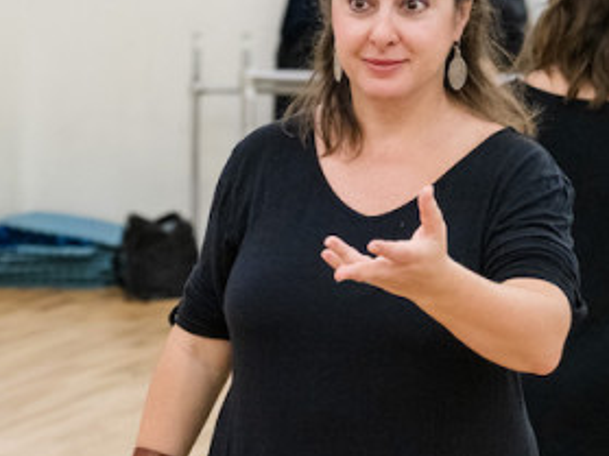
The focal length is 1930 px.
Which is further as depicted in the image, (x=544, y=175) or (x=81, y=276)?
(x=81, y=276)

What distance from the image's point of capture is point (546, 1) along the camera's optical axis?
2.82 metres

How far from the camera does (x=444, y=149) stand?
202 centimetres

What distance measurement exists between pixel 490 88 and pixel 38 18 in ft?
4.23

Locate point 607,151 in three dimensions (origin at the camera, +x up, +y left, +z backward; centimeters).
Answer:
(10, -42, -270)

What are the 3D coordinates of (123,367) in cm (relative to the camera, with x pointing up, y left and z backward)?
(-23, 30, -319)

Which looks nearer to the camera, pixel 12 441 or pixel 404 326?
pixel 404 326

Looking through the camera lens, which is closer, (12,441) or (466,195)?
(466,195)

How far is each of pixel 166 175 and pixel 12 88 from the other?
353mm

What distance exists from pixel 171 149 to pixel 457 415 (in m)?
1.26

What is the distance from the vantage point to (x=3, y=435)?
3379 millimetres

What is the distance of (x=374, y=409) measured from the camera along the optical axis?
192 centimetres

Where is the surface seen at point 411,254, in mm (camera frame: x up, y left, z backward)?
(-22, -90, -1646)

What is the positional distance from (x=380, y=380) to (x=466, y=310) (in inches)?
7.5

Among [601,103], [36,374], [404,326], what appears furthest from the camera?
[36,374]

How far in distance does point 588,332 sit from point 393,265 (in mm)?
1132

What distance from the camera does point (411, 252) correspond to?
5.40ft

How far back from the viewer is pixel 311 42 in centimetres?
282

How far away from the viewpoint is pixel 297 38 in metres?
2.90

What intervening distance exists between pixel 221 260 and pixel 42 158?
3.99 feet

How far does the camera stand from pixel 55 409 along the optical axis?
3310 mm

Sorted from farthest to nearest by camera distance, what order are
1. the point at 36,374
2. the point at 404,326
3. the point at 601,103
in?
1. the point at 36,374
2. the point at 601,103
3. the point at 404,326

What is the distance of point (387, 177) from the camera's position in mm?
2005
